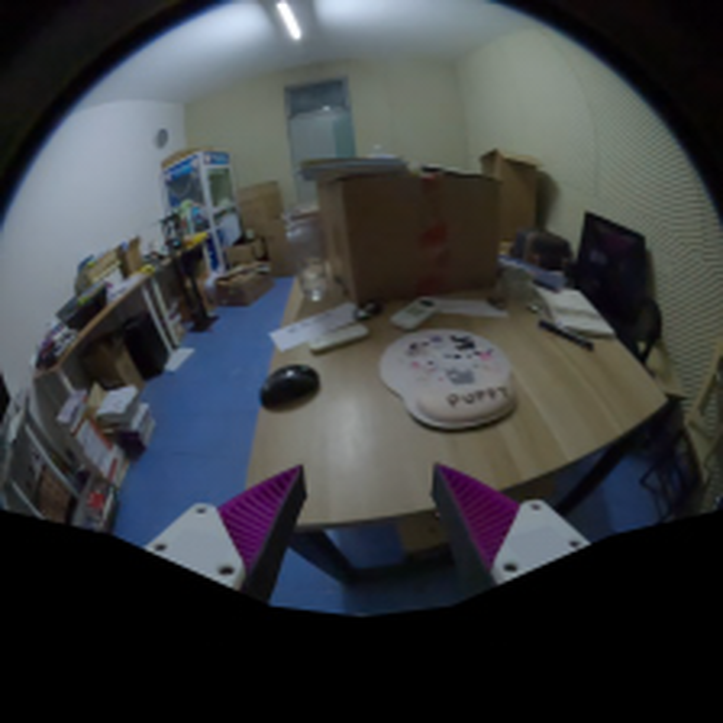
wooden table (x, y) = (405, 437)
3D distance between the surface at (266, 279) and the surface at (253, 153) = 1.94 m
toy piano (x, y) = Toy piano not visible
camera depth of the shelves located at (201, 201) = 2.51 m
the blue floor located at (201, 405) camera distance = 1.57 m
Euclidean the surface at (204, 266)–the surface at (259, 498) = 3.41 m
